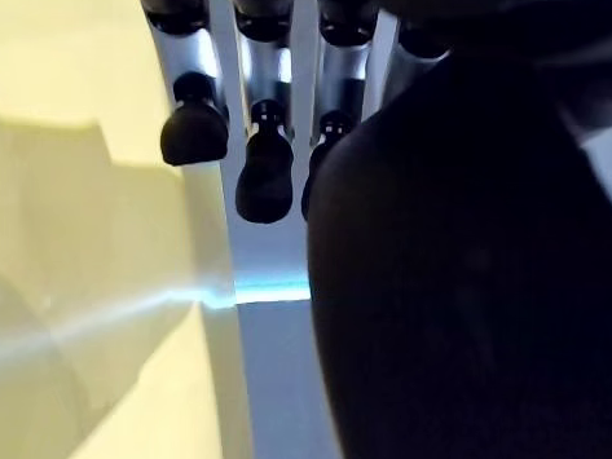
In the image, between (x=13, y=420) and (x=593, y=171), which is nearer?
(x=593, y=171)

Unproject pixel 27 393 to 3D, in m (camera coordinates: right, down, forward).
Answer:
(-0.093, 0.055, 0.134)

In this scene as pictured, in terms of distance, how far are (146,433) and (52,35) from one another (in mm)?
205

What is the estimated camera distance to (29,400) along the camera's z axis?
0.13m

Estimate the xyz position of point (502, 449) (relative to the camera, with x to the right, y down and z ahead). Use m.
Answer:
(0.025, 0.028, 0.050)

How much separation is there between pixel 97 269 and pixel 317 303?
0.15m

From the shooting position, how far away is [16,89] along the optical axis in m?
0.15

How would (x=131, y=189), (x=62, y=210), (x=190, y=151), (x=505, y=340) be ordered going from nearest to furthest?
(x=505, y=340) < (x=190, y=151) < (x=62, y=210) < (x=131, y=189)

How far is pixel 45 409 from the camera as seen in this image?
0.466 feet

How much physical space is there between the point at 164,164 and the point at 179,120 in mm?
198

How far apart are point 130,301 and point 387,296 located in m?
0.19

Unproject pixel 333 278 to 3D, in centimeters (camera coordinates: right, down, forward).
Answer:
(0.5, 0.9, 7.0)

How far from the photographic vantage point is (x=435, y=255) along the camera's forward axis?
0.198 ft

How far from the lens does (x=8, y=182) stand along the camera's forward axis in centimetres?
13.7

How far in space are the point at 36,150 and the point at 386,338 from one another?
15.4 centimetres

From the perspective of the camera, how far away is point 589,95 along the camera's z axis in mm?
72

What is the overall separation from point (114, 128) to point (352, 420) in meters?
0.21

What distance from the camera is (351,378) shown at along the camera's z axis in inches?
2.39

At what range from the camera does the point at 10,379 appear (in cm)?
12.7

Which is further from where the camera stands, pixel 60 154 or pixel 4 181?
pixel 60 154

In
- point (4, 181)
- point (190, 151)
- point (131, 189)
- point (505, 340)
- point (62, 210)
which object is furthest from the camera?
point (131, 189)

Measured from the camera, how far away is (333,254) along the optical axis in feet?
0.23
